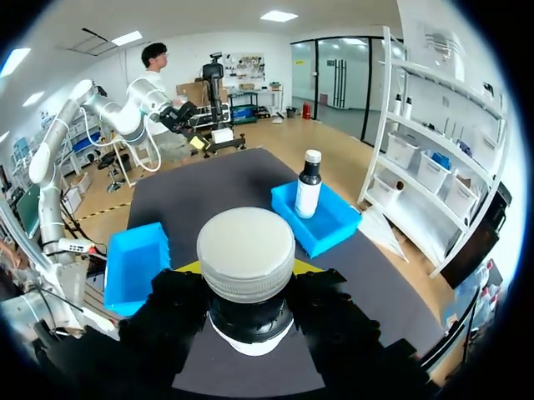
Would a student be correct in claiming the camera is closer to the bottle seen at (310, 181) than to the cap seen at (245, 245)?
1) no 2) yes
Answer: 1) no
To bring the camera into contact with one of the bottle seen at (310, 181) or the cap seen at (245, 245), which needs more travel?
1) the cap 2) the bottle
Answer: 2) the bottle
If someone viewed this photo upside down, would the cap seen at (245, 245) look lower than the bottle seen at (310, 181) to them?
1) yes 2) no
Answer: 2) no
